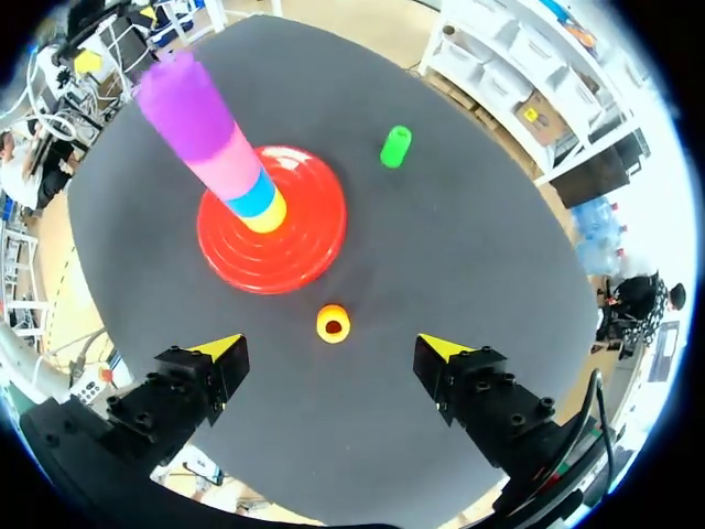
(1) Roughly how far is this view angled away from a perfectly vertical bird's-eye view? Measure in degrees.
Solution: 8
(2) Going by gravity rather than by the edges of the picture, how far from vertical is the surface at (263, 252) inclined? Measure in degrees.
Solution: 87
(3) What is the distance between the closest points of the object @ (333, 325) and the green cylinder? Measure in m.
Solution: 0.172
